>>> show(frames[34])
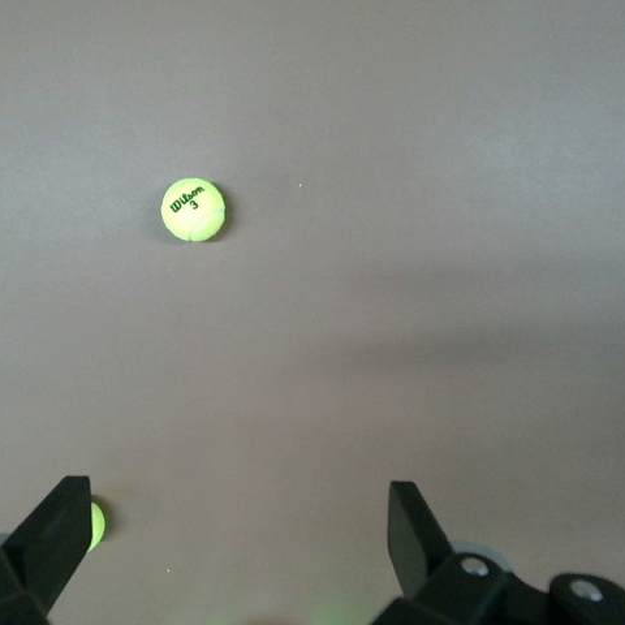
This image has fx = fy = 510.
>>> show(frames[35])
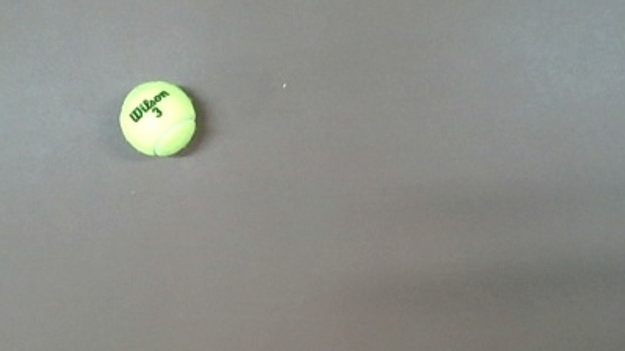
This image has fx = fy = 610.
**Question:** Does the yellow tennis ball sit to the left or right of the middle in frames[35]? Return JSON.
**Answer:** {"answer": "left"}

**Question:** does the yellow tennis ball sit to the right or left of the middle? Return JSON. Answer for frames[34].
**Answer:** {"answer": "left"}

